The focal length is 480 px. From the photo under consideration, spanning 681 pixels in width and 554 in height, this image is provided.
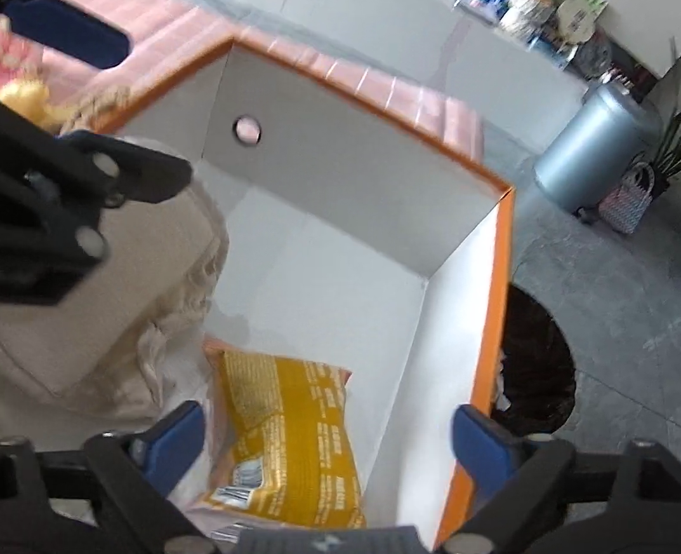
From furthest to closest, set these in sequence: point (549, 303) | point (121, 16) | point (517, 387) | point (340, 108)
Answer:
point (549, 303)
point (517, 387)
point (121, 16)
point (340, 108)

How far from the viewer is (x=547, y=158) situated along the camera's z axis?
1424 mm

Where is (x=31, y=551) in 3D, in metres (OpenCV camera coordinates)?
(-0.045, 0.040, 0.050)

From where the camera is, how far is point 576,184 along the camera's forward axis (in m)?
1.35

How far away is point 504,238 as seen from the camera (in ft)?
0.89

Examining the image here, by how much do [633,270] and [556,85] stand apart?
0.67m

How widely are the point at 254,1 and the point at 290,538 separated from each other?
1.65 meters

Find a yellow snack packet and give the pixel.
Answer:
(287, 428)

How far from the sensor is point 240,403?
0.23m

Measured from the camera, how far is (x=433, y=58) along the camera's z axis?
1400 millimetres

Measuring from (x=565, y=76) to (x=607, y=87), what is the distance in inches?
6.24

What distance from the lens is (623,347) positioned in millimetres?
1175

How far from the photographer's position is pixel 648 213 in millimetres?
1718

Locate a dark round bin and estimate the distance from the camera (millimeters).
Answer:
[535,354], 693 millimeters

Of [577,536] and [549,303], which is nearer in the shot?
[577,536]

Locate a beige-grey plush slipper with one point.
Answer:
(134,328)

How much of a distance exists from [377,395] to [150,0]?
1.778 feet

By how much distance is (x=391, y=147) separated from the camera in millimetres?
299

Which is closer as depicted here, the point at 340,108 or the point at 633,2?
the point at 340,108

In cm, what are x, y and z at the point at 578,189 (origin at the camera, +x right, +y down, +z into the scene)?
(75.4, -28.3, 136.4)
